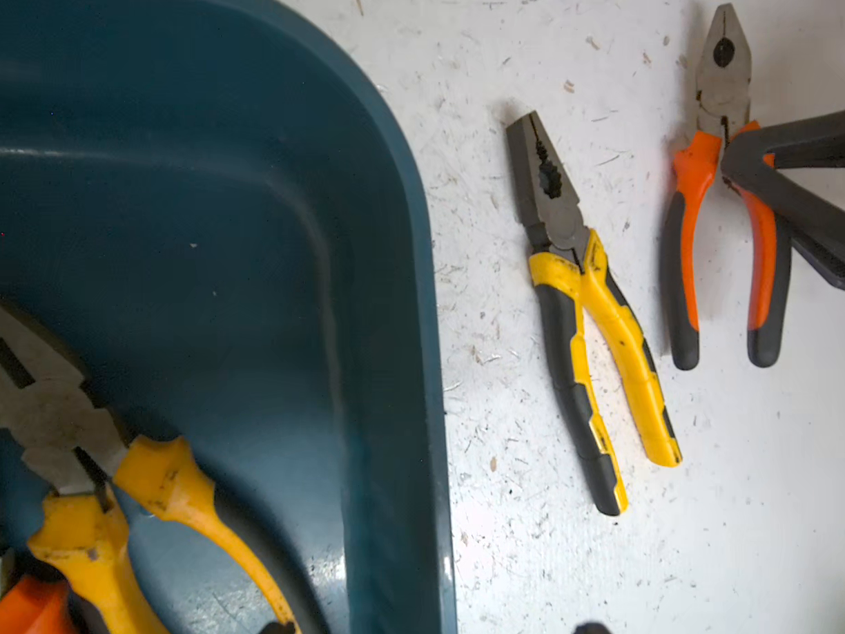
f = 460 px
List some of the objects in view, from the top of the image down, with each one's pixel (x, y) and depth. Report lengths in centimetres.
1. black tool handle: [771, 232]; 21.9 cm
2. yellow and black pliers: [568, 261]; 20.1 cm
3. black tool handle: [676, 273]; 23.2 cm
4. black tool handle: [561, 313]; 20.4 cm

